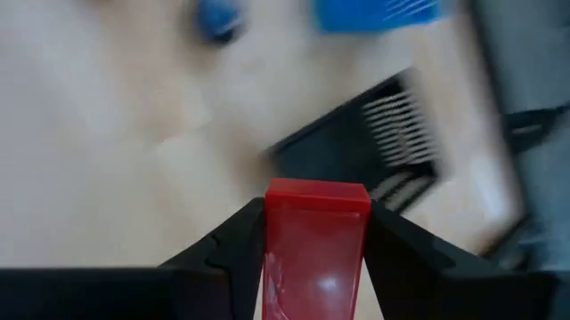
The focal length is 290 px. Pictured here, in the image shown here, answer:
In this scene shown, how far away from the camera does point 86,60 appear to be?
207mm

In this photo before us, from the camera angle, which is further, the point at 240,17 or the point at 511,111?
the point at 511,111

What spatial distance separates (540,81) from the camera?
43.9 centimetres

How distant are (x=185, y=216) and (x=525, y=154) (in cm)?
43.5

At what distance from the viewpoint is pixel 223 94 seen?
24.8 centimetres

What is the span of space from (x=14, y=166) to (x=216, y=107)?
0.466 ft

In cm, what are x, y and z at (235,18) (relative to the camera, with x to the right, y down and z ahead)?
(-4.0, -11.6, 23.1)

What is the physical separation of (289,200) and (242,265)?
27 millimetres

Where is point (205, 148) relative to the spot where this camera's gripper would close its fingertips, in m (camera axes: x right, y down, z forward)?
(-0.077, -0.030, 0.131)

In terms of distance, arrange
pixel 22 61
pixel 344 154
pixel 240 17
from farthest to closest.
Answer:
pixel 344 154, pixel 240 17, pixel 22 61

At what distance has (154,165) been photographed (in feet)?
0.736

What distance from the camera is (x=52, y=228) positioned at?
0.197 m

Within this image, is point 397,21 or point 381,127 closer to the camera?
point 397,21

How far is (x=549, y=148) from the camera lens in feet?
1.372

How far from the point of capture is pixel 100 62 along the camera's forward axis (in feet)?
0.690

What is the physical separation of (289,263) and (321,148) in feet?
0.655

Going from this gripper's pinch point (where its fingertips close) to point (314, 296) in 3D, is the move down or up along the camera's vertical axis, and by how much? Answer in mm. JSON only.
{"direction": "down", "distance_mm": 26}

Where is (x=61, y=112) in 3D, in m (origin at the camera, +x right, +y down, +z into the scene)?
(-0.157, -0.035, 0.200)

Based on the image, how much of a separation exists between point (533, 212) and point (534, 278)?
1.646 ft

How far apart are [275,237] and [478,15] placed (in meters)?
0.434

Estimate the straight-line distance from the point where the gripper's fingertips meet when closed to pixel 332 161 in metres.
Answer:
0.184

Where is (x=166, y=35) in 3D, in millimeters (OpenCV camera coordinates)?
(-95, -102, 230)

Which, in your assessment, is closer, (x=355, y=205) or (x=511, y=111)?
(x=355, y=205)

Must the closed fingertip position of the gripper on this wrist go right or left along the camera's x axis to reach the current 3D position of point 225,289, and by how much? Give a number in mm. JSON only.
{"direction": "left", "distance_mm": 22}

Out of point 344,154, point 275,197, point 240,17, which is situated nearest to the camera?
point 275,197

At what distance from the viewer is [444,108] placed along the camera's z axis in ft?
1.200

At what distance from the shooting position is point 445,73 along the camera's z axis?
368 mm
